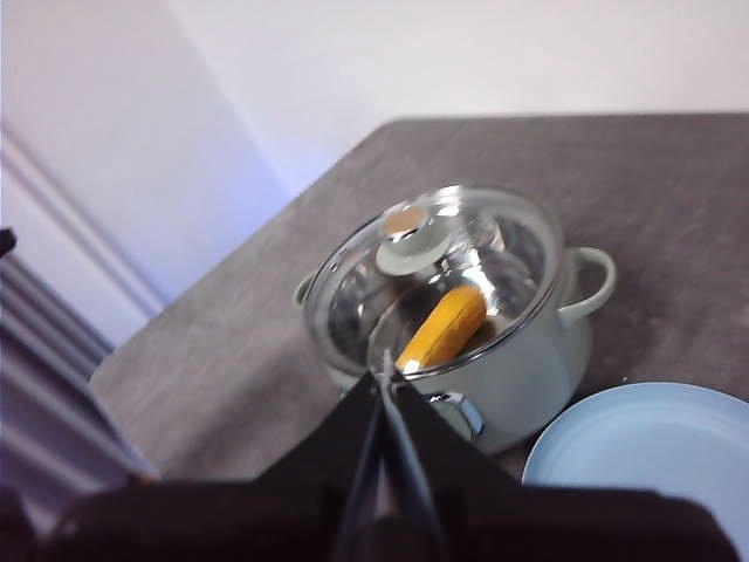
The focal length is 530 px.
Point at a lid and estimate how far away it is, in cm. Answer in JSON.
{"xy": [489, 240], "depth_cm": 53.0}
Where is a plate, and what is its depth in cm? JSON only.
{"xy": [667, 438], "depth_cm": 41.4}
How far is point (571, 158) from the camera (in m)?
0.758
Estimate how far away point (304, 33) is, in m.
1.141
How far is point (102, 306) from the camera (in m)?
1.453
